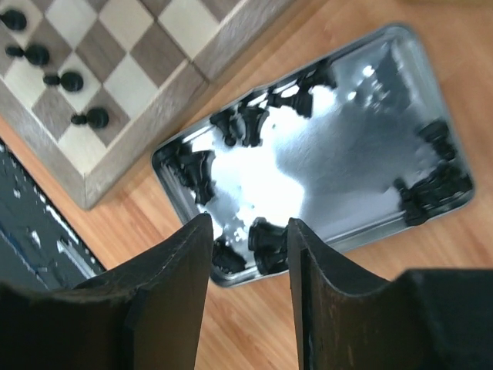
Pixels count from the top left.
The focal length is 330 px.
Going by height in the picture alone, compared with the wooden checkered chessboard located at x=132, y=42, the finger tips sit lower.
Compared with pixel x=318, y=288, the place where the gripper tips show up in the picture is higher.
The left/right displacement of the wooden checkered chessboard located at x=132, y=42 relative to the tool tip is 7.8 cm to the left.
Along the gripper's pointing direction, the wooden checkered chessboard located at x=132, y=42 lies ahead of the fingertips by 12.3 cm.
